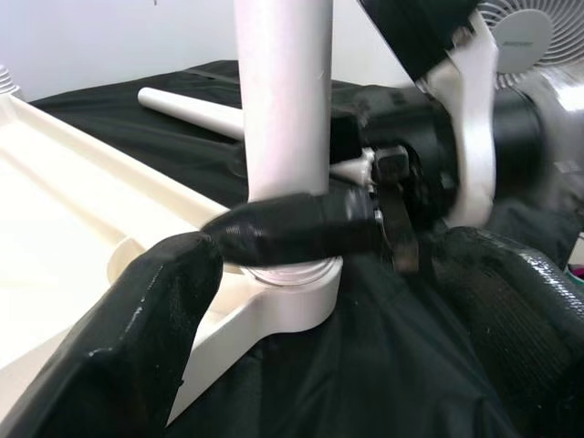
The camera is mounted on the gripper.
Please verify whether the lens is less than 5.5 cm from the spot at pixel (x=371, y=201).
No

Which one's further back, the spot at pixel (x=546, y=272) or the spot at pixel (x=68, y=209)? Reply in plain English.
The spot at pixel (x=68, y=209) lies farther out.

Distance of the spot at pixel (x=321, y=177) from the lens? Roughly is fine. Reply in plain English.
About 15 cm.

